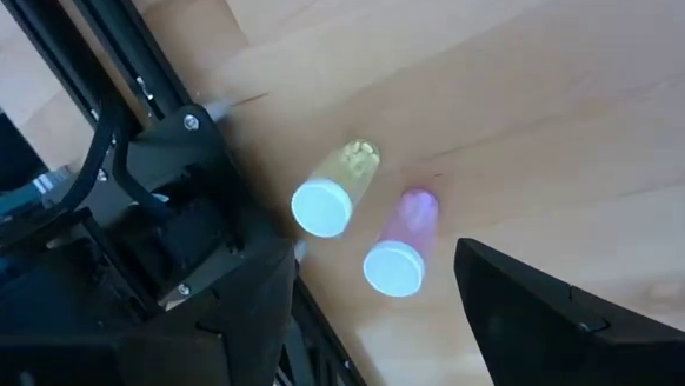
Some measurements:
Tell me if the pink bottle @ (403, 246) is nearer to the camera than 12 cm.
no
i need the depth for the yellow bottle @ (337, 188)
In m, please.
0.163 m
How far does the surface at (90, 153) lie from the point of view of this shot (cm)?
20.9 cm
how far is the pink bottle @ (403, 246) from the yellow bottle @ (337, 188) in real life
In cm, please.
3.8 cm
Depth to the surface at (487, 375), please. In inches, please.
10.4 in
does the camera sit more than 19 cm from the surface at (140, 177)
yes
